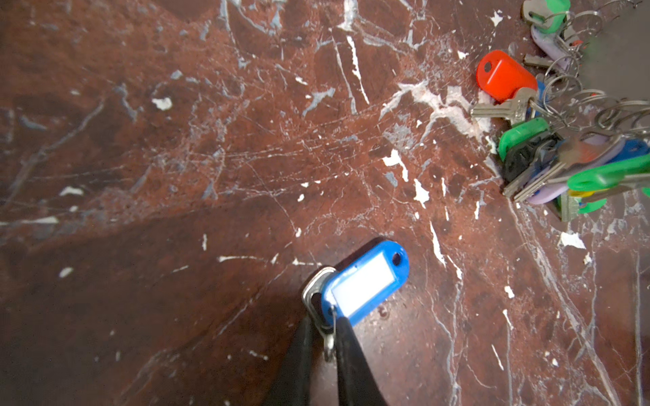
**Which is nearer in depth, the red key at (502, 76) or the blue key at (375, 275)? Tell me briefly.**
It looks like the blue key is nearer.

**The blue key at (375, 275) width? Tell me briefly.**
That'd be about 23 mm.

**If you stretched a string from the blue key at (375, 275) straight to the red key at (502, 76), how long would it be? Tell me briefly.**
Around 145 mm, point to point.

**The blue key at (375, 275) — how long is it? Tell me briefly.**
Roughly 49 mm at its longest.

